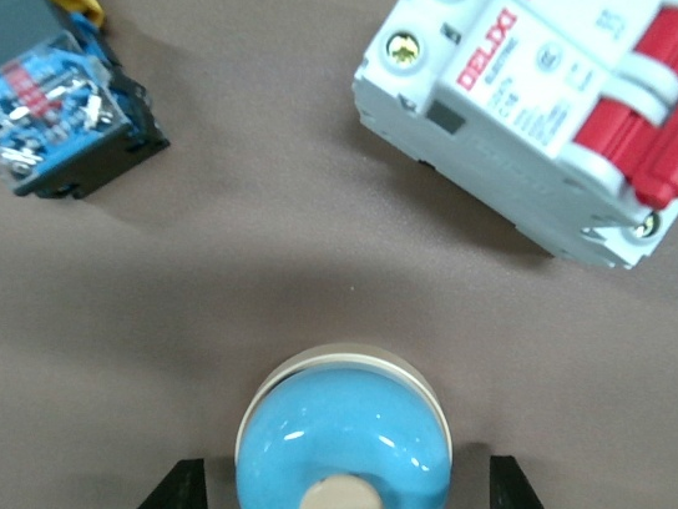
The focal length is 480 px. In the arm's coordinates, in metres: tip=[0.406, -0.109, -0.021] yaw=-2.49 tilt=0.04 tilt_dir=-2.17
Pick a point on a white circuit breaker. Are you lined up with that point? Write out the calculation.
White circuit breaker: at (577, 109)
Spot straight below the gripper: (347, 467)
Offset right in the image ≈ 0.042 m
Offset up in the image ≈ 0.098 m
Image right, in the arm's axes = (cos(yaw), sin(yaw)) = (cos(-2.49), sin(-2.49)) = (-0.795, -0.606)
Image up, in the arm's axes = (-sin(yaw), cos(yaw)) = (0.606, -0.795)
Move = offset right × image right + offset up × image up = 0.042 × (-0.795, -0.606) + 0.098 × (0.606, -0.795) = (0.026, -0.103) m
Goal = tip + move = (0.406, -0.109) + (0.026, -0.103) = (0.432, -0.212) m
Length of the move = √(0.026² + (-0.103)²) = 0.106 m
Lined up (within 0.02 m)? 0.106 ≥ 0.02, so no
